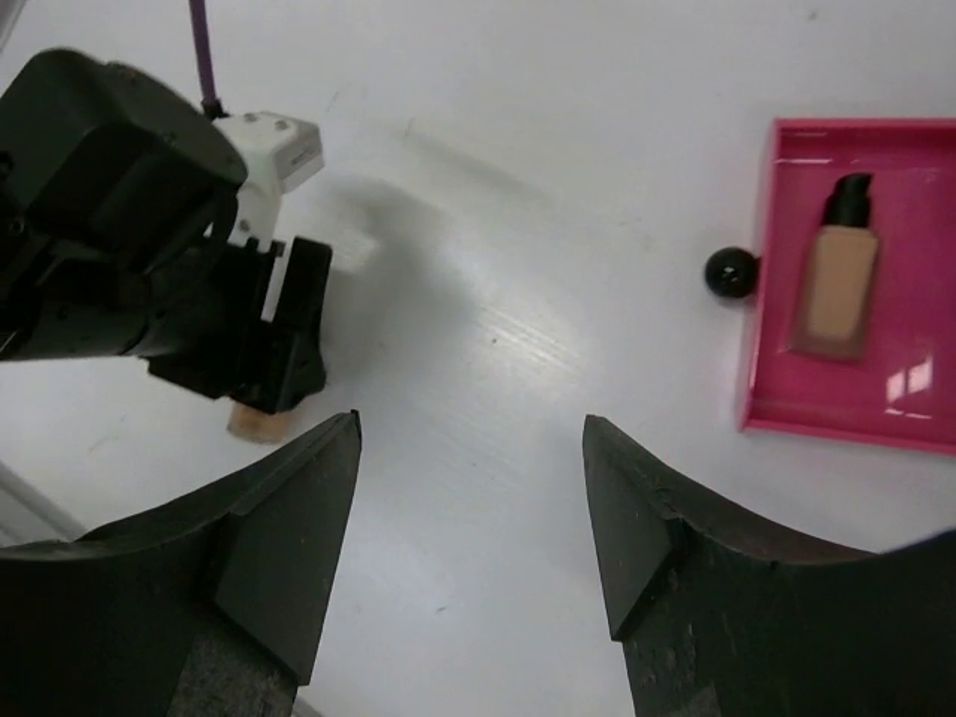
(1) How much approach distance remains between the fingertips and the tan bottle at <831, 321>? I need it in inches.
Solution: Counting only the direction the gripper points, the tan bottle at <831, 321> is ahead of the jaw tips by 5.1 in.
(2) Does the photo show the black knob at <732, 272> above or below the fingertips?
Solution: The black knob at <732, 272> appears above the fingertips in the photo.
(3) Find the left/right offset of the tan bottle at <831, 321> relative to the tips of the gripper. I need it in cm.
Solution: With respect to the gripper tips, the lateral displacement of the tan bottle at <831, 321> is 18.4 cm to the right.
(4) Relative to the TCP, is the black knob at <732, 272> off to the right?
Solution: yes
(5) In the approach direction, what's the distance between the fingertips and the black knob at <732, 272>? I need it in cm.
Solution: Projected onto the approach axis, the distance from the fingertips to the black knob at <732, 272> comes to 16.2 cm.
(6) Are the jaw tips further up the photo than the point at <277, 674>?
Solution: Yes.
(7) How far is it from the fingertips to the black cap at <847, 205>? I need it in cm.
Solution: The black cap at <847, 205> lies roughly 27.1 cm from the fingertips.
